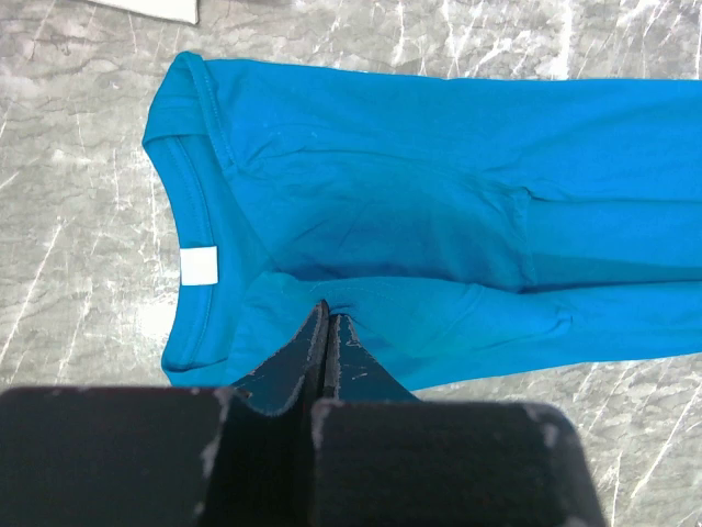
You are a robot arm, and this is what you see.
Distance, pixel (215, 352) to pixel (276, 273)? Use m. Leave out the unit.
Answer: 0.072
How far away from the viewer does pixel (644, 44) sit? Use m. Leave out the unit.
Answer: 0.314
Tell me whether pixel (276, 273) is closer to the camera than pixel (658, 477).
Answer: Yes
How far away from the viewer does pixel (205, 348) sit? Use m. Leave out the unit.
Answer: 0.302
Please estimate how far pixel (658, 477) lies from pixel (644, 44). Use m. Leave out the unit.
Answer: 0.366
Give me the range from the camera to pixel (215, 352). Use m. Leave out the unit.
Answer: 0.303
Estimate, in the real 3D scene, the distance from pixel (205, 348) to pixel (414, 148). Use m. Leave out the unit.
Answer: 0.202
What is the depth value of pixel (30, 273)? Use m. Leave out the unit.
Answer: 0.281
